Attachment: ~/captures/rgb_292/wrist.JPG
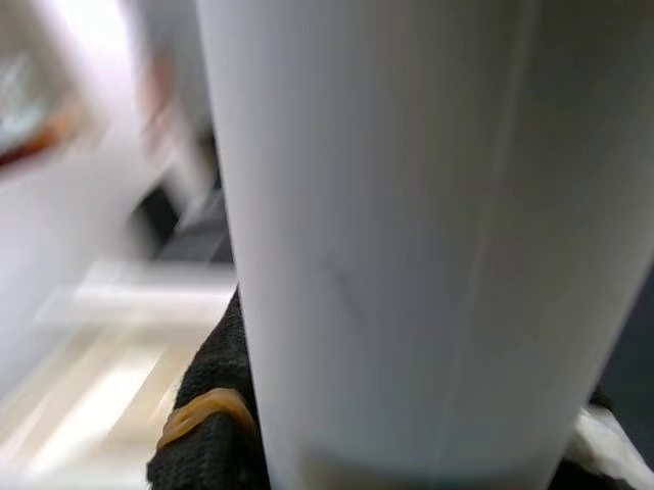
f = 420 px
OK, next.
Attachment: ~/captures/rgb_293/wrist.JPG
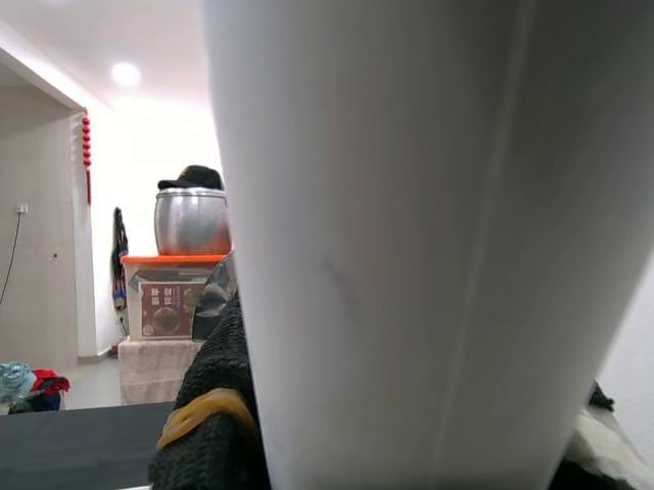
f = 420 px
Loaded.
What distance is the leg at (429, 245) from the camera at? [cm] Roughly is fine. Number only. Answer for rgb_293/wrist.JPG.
5
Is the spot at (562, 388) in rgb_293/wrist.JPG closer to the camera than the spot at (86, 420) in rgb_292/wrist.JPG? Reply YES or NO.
YES
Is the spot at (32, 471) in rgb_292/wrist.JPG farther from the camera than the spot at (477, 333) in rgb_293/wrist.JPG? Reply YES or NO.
YES
